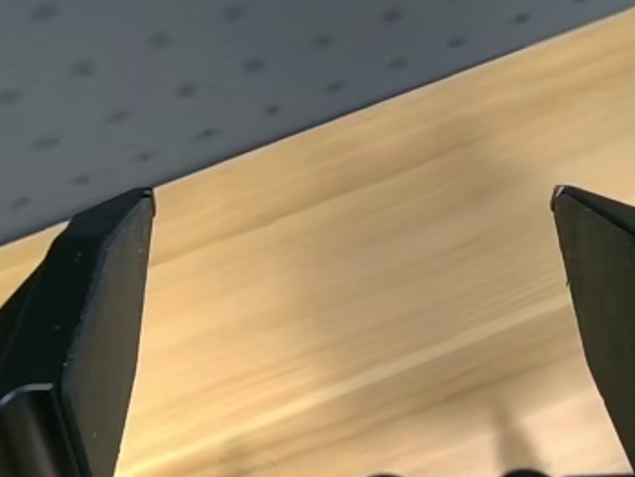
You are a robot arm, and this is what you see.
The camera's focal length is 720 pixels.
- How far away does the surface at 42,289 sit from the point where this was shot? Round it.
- 9 cm.
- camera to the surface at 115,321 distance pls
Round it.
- 10 cm.
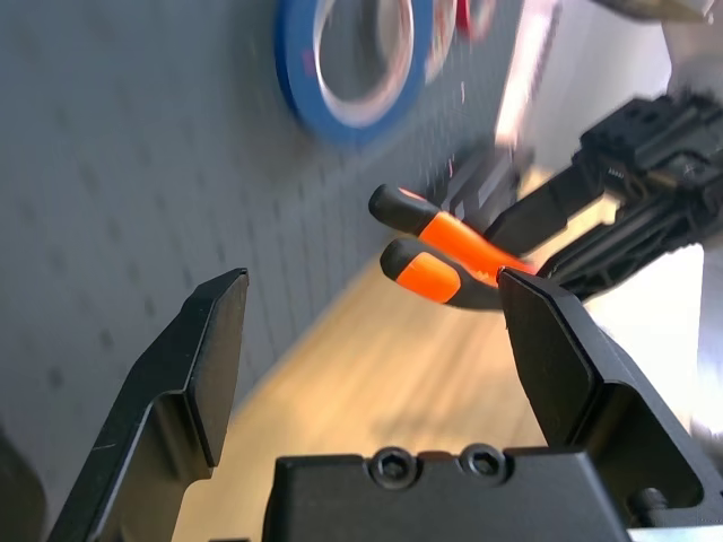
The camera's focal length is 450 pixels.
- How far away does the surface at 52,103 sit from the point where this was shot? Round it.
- 16 cm.
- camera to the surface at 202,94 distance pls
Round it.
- 22 cm.
